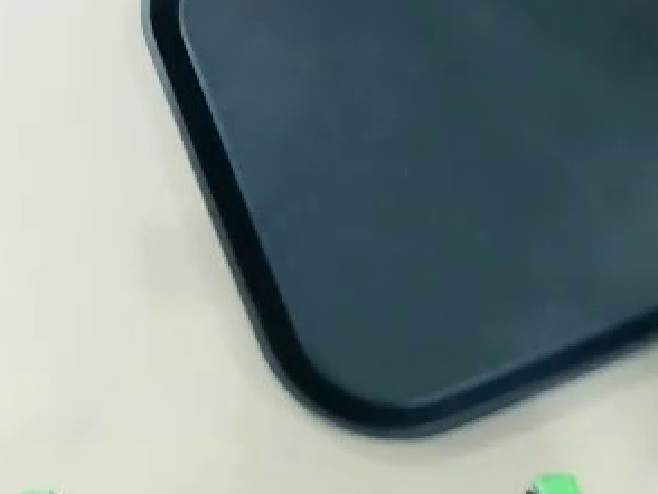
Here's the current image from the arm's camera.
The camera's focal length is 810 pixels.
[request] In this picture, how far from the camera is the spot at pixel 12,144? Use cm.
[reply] 38.2 centimetres
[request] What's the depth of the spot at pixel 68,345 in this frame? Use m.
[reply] 0.360 metres
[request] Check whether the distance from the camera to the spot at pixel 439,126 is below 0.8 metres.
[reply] Yes
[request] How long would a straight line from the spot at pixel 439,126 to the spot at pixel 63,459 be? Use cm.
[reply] 22.6 centimetres
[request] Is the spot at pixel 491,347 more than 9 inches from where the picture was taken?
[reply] Yes
